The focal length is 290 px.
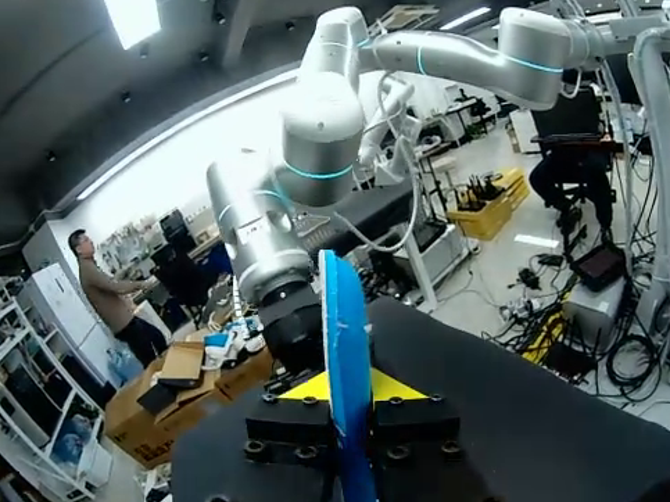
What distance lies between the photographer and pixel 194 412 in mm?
1087

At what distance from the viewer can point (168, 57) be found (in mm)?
2773

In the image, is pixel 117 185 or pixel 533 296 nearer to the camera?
pixel 533 296

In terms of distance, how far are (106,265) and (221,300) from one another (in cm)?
388.6

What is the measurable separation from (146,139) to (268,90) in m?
2.112

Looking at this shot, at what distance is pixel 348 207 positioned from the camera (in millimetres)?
1643

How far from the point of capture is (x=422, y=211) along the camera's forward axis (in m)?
2.026

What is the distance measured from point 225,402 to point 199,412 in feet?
0.480

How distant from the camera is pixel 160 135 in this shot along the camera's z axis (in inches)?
139.27

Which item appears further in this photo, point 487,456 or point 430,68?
point 430,68

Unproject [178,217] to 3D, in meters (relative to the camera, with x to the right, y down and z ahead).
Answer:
(-2.342, -0.524, 3.919)

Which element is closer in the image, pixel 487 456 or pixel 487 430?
pixel 487 456

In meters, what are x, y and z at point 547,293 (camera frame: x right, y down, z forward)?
(1.180, 0.226, 1.314)

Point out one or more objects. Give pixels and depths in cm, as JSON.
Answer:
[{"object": "insole", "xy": [341, 315], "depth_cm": 9.2}]

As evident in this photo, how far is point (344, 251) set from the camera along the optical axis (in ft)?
4.278

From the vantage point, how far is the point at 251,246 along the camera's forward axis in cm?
33.3

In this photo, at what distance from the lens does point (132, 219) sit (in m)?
3.808

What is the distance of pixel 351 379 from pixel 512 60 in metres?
0.514
